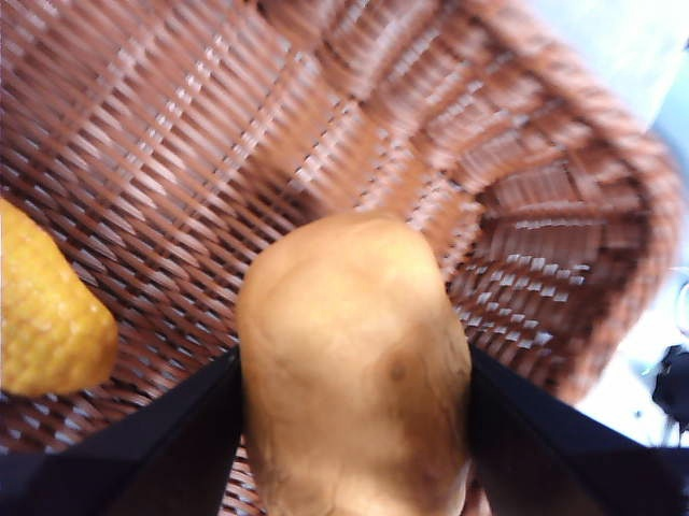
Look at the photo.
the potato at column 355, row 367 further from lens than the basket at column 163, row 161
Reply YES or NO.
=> NO
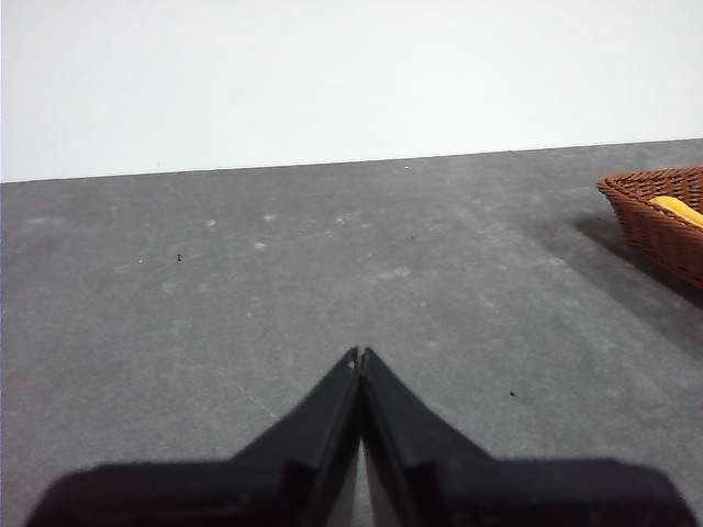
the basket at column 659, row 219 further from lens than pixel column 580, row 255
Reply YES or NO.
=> NO
